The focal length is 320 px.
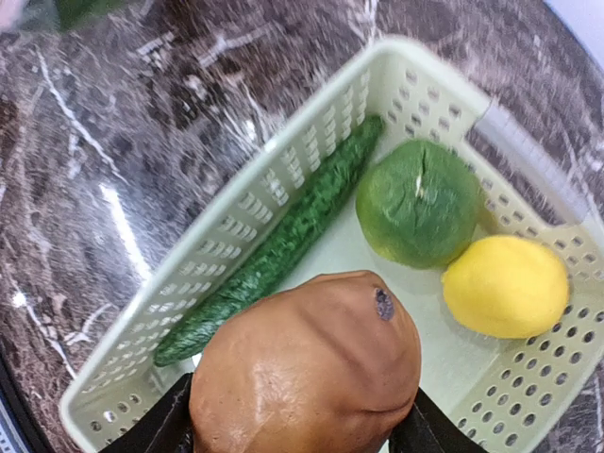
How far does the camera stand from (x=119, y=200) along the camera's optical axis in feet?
0.773

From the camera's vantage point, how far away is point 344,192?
0.195m

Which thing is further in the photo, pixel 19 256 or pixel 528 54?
pixel 19 256

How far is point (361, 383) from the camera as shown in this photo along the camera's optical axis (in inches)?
2.50

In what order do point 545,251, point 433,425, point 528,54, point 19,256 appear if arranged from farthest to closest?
point 19,256 > point 528,54 > point 545,251 > point 433,425

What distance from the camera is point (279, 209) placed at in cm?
18.9

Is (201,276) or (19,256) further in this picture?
(19,256)

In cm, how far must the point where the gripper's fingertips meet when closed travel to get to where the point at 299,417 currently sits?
3.6

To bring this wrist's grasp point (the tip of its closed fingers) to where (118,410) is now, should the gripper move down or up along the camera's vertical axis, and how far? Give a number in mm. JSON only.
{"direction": "down", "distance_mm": 71}

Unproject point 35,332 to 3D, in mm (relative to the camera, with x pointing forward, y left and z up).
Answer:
(233, 250, -102)

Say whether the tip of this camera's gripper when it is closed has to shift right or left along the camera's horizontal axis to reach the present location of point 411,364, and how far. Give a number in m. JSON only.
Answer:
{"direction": "right", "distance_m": 0.029}

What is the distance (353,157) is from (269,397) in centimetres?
16.0

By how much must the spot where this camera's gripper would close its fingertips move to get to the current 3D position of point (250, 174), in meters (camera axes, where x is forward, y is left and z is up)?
(0.046, 0.019, 0.075)

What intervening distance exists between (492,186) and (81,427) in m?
0.288

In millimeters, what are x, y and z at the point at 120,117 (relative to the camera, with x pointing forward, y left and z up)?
(244, 151, 96)

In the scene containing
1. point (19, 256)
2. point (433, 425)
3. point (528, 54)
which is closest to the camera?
point (433, 425)

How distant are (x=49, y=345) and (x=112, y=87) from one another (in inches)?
9.83

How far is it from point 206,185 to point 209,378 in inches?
7.03

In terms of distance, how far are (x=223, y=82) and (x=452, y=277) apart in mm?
217

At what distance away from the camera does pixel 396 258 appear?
0.171m

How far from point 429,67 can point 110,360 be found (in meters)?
0.230

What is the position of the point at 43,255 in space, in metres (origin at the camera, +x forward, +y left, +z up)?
(0.239, 0.233, -0.026)

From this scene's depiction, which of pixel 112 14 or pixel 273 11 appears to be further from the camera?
pixel 112 14

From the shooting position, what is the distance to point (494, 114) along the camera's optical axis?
13.2 centimetres

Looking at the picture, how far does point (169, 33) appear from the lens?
24.9 centimetres

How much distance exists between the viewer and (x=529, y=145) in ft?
0.424

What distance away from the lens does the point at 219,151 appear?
0.231 m
